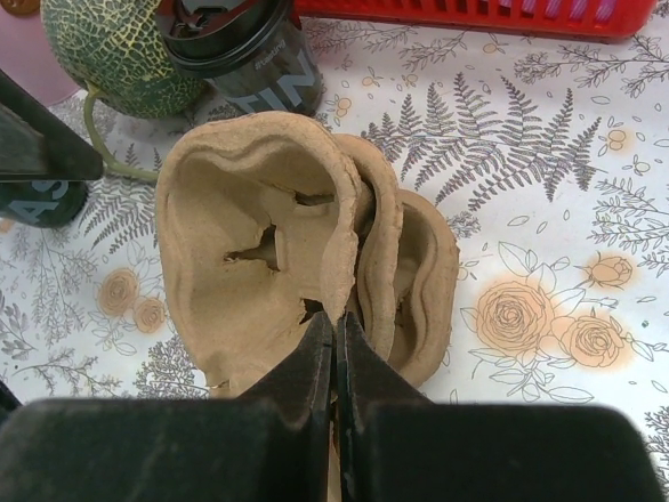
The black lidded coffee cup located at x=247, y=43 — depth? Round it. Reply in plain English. I'd say 26 centimeters.
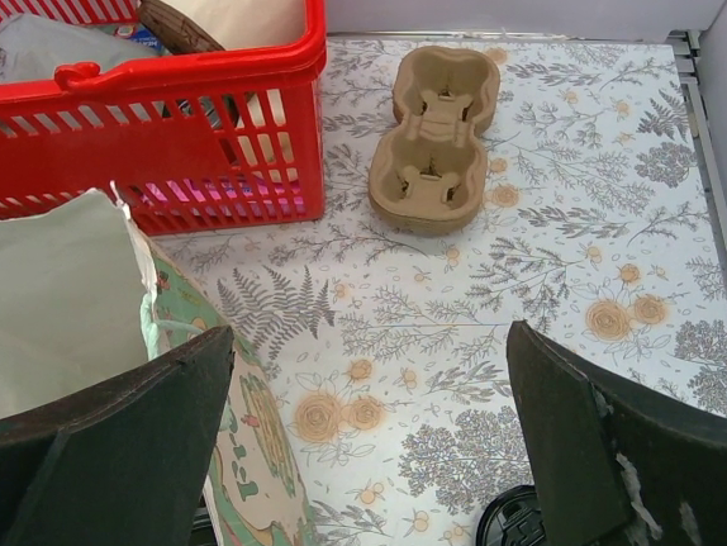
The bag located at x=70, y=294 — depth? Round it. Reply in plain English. I'd say 28 centimeters.
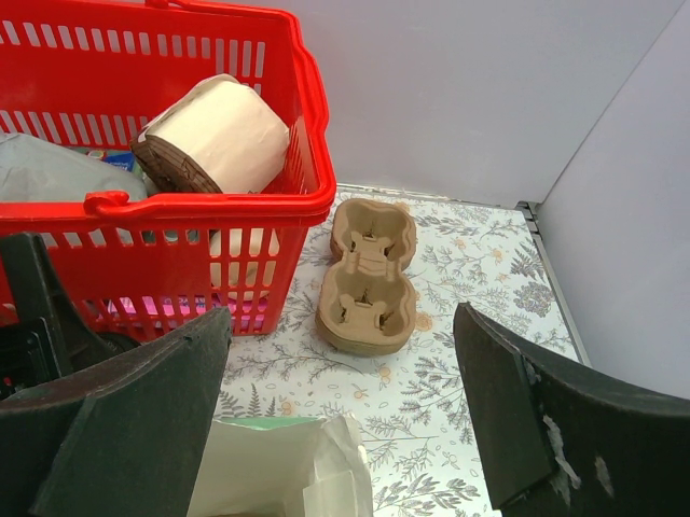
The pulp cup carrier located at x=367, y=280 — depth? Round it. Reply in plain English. I'd say 50 centimeters.
